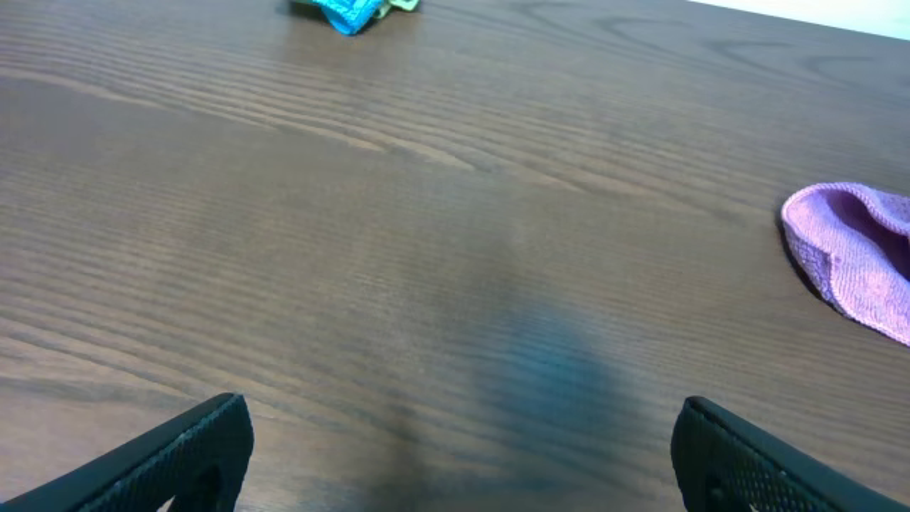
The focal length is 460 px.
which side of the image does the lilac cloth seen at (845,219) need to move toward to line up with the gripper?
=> left
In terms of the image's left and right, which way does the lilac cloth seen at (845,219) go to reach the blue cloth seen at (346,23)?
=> left
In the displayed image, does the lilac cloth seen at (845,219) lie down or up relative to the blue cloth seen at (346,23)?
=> down
